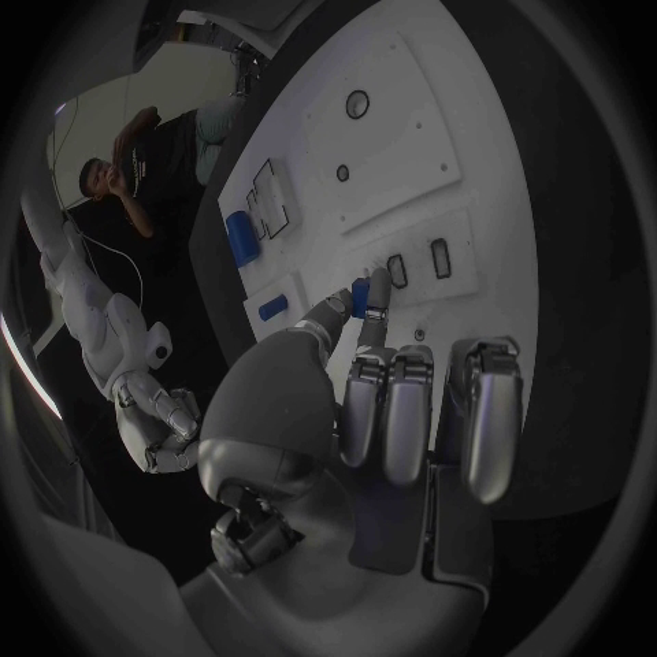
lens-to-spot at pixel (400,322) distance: 7 in.
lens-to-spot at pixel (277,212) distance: 7 in.
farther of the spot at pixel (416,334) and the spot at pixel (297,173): The spot at pixel (297,173).
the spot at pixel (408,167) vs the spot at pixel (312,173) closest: The spot at pixel (408,167).
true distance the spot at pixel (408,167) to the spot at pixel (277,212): 5 in.
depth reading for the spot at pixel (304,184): 7 in.
